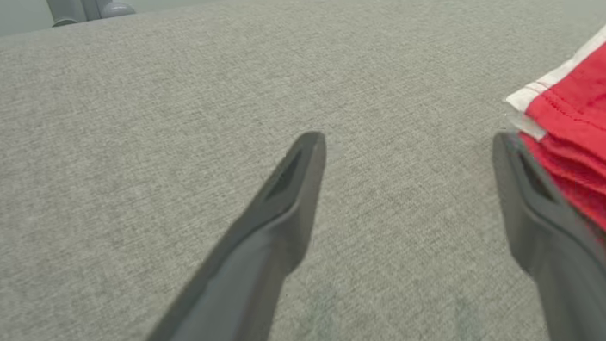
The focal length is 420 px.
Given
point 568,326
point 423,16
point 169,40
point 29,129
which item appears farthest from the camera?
point 423,16

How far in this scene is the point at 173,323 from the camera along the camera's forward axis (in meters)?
0.069

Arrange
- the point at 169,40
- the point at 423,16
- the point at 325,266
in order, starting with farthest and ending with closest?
the point at 423,16, the point at 169,40, the point at 325,266

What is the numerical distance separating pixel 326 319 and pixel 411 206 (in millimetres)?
57

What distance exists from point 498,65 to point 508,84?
0.081 ft

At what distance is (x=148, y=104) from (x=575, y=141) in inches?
7.65

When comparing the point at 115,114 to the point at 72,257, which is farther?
the point at 115,114

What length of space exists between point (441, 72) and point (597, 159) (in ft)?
0.389

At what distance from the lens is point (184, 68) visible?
24.4 centimetres

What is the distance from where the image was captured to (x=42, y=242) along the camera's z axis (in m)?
0.161

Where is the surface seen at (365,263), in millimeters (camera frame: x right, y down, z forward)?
(22, 33, 152)

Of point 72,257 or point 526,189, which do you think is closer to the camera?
point 526,189

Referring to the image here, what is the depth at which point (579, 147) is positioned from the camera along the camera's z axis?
0.148 meters

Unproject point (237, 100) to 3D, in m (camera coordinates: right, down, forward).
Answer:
(-0.032, -0.036, 0.220)

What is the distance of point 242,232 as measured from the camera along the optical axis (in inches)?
3.18

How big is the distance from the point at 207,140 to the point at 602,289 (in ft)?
0.546

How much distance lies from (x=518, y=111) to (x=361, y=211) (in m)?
0.085

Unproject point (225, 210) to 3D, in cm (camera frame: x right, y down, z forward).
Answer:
(-2.8, 1.4, 16.9)

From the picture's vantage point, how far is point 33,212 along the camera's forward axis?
170mm

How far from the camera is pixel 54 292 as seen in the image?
0.148 metres

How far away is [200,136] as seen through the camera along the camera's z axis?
0.200 metres

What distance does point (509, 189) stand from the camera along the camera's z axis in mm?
84

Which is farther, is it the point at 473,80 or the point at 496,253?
the point at 473,80
